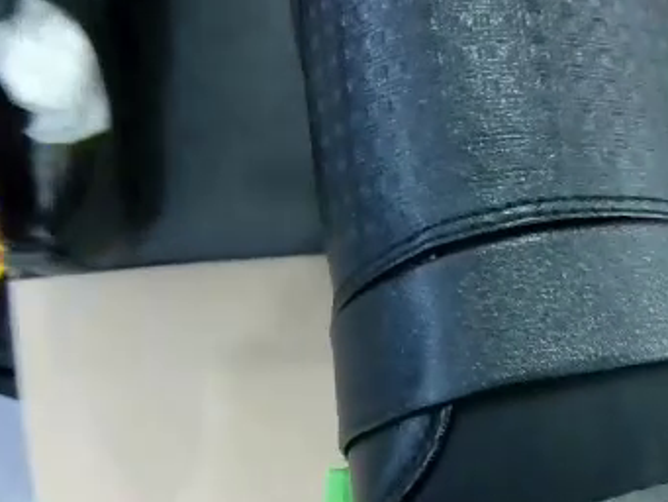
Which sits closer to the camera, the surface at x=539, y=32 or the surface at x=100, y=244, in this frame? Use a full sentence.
In the comparison between the surface at x=539, y=32 and the surface at x=100, y=244, the closer to the camera is the surface at x=539, y=32.
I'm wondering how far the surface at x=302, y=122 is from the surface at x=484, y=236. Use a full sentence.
The distance separating the surface at x=484, y=236 and the surface at x=302, y=122 is roughly 25.3 cm.
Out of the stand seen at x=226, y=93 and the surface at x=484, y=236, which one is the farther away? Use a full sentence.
As for the stand seen at x=226, y=93 and the surface at x=484, y=236, the farther away is the stand seen at x=226, y=93.
